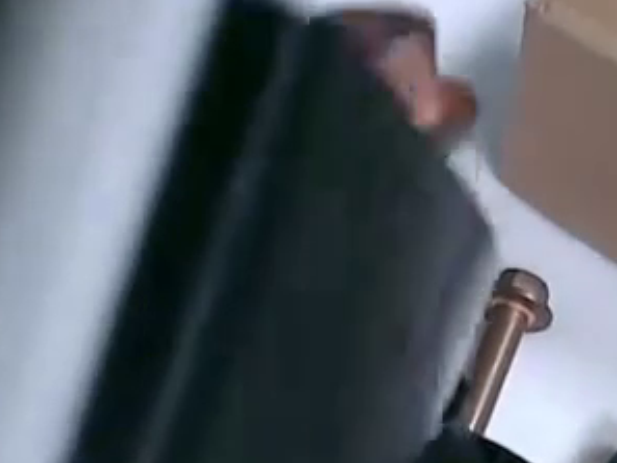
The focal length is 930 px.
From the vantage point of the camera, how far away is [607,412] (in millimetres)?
225

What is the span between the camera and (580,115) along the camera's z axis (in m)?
0.23

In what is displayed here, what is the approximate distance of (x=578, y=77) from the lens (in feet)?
0.71

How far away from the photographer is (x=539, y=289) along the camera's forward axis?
0.753 ft

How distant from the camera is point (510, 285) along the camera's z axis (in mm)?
230

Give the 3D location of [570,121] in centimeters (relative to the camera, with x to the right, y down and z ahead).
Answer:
(6.4, -2.7, 22.9)

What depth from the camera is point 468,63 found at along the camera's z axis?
29.7 centimetres

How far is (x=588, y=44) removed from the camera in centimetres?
20.8

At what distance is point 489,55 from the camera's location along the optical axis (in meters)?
0.30

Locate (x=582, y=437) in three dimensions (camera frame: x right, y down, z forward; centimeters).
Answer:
(6.7, 5.0, 22.1)

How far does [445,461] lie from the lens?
4.45 inches

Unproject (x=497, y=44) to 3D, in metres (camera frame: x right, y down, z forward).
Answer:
(0.061, -0.060, 0.302)
